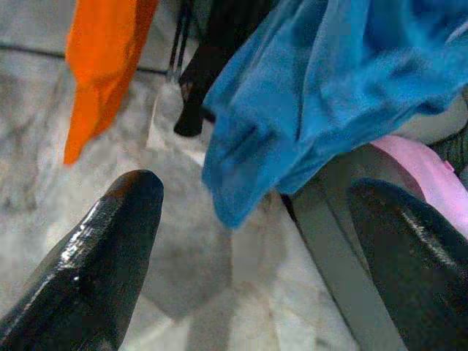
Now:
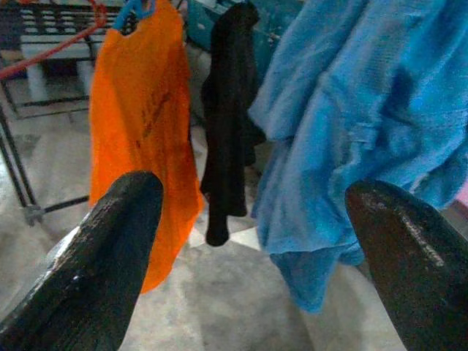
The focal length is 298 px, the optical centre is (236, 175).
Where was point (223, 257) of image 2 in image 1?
[174, 168]
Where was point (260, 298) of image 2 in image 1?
[198, 216]
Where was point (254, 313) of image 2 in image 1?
[187, 227]
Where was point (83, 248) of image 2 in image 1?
on the gripper
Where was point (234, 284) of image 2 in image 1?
[177, 195]
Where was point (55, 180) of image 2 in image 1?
[11, 24]
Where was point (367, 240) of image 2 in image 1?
on the gripper
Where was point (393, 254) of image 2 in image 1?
on the gripper
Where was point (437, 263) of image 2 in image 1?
on the gripper
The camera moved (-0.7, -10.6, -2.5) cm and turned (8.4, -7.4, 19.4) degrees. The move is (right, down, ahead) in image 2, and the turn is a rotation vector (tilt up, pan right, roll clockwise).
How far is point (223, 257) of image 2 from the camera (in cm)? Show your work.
Match in image 1: (174, 168)
Lens distortion: small
With the camera's turn undone = (174, 168) rotated by (-8.4, 7.4, -19.4) degrees = (221, 225)
Parallax in y = 225 − 257 = -32 px
Pixels from centre = 225 − 175 = 50 px
Depth = (focal length × move down − pixels from centre × move ahead) / parallax = (298 × (-10.6) − 50 × (-2.5)) / (-32) = (-3158.8 − (-125)) / (-32) = -3033.8 / (-32) = 94.8 cm
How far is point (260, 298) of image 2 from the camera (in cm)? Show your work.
Match in image 1: (198, 216)
Lens distortion: small
With the camera's turn undone = (198, 216) rotated by (-8.4, 7.4, -19.4) degrees = (259, 265)
Parallax in y = 265 − 298 = -33 px
Pixels from centre = 265 − 175 = 90 px
Depth = (focal length × move down − pixels from centre × move ahead) / parallax = (298 × (-10.6) − 90 × (-2.5)) / (-33) = (-3158.8 − (-225)) / (-33) = -2933.8 / (-33) = 88.9 cm
